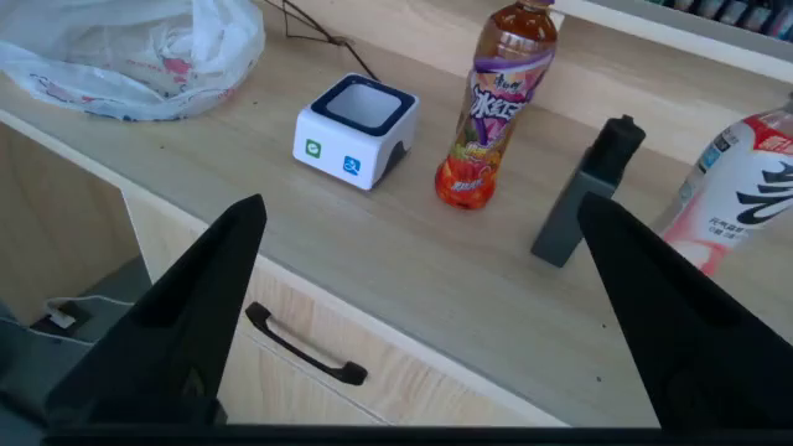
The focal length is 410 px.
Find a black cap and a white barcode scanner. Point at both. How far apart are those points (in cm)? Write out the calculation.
Black cap: pixel (613, 149), depth ~ 32.3 cm
White barcode scanner: pixel (356, 130), depth ~ 39.9 cm
Gap across the image ~ 21.6 cm
Depth gap = 39.9 - 32.3 = 7.6 cm
Distance = sqrt(gap across the image**2 + depth gap**2) = sqrt(21.6**2 + 7.6**2) = 22.9 cm
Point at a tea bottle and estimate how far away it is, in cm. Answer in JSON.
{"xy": [493, 112], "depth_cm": 35.5}
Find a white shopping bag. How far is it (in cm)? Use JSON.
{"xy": [136, 56], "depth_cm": 55.0}
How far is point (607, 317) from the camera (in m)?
0.359
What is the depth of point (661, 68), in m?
0.551
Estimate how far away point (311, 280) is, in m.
0.337
